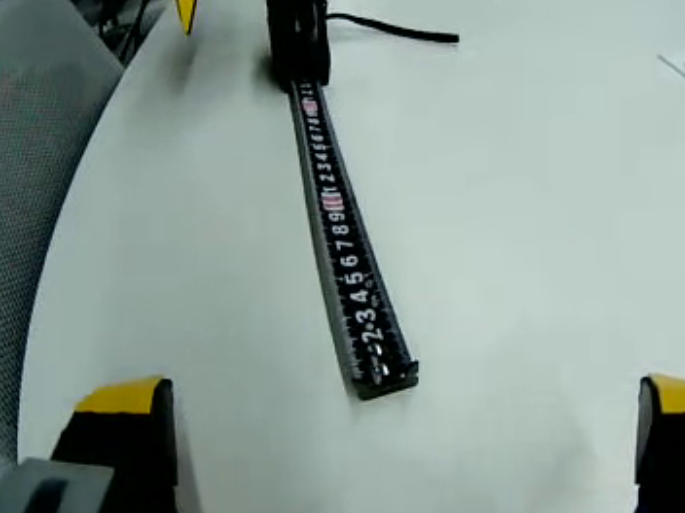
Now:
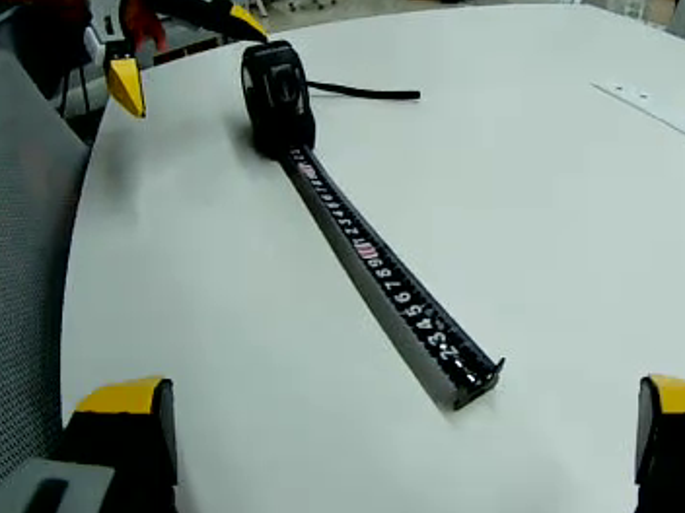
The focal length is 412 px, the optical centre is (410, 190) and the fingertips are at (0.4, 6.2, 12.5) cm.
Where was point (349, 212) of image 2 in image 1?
[333, 157]
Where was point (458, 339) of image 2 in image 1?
[387, 322]
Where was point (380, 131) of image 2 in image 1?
[414, 71]
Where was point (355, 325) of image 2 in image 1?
[303, 282]
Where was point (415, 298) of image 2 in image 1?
[361, 264]
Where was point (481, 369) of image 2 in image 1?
[397, 364]
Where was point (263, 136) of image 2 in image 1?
[279, 67]
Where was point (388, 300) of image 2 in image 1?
[330, 261]
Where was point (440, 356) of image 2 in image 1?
[361, 337]
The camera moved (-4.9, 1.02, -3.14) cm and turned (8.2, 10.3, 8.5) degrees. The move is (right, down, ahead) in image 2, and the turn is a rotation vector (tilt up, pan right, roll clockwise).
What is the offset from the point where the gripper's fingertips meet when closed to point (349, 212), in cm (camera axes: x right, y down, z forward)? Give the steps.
Match in image 1: (333, 157)
Lens distortion: small
Corrected for the turn = (333, 157) rotated by (-8.2, -10.3, -8.5) degrees = (253, 234)
Parallax in x = 253 − 349 = -96 px
Pixels from centre = 253 − 410 = -157 px
Depth = (focal length × move right − pixels from centre × move ahead) ÷ parallax = (412 × (-4.9) − (-157) × (-3.14)) ÷ (-96) = (-2018.8 − 492.98) ÷ (-96) = -2511.78 ÷ (-96) = 26.2 cm
Right of the camera = (x − centre x) × depth ÷ focal length = (349 − 410) × 26.2 ÷ 412 = -3.9 cm
Down from the camera = (y − centre y) × depth ÷ focal length = (212 − 190) × 26.2 ÷ 412 = 1.4 cm
From the fingertips = (right, down, depth) − fingertips = (-3.9, 1.4, 26.2) − (0.4, 6.2, 12.5) = (-4.3, -4.8, 13.7) cm
Is that point where the fingertips would close? no
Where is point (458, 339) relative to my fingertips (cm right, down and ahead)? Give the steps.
Match in image 1: (387, 322)
Lens distortion: small
Corrected for the turn = (387, 322) rotated by (-8.2, -10.3, -8.5) degrees = (334, 403)
Parallax in x = 334 − 458 = -124 px
Pixels from centre = 334 − 410 = -76 px
Depth = (focal length × move right − pixels from centre × move ahead) ÷ parallax = (412 × (-4.9) − (-76) × (-3.14)) ÷ (-124) = (-2018.8 − 238.64) ÷ (-124) = -2257.44 ÷ (-124) = 18.2 cm
Right of the camera ≈ 2.2 cm
Down from the camera ≈ 6.9 cm
From the fingertips = (right, down, depth) − fingertips = (2.2, 6.9, 18.2) − (0.4, 6.2, 12.5) = (1.8, 0.7, 5.7) cm
Is that point where the fingertips would close? no
